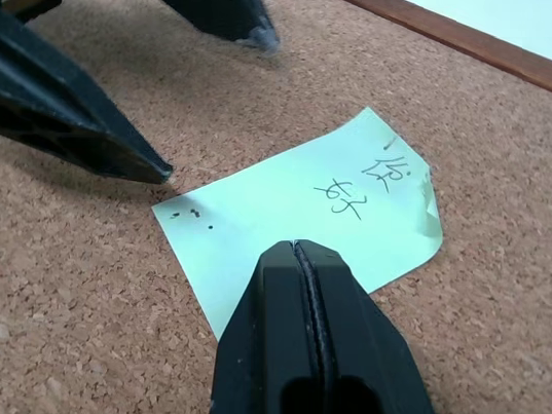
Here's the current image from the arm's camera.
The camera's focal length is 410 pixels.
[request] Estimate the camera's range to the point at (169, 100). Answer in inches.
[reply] approx. 5.5 inches
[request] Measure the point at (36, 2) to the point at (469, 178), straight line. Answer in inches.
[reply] approx. 5.8 inches
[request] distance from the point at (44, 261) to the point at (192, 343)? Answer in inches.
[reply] approx. 1.7 inches
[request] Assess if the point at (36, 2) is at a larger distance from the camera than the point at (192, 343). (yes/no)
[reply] yes
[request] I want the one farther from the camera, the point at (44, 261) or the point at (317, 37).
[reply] the point at (317, 37)
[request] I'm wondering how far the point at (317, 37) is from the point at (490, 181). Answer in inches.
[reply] approx. 3.6 inches
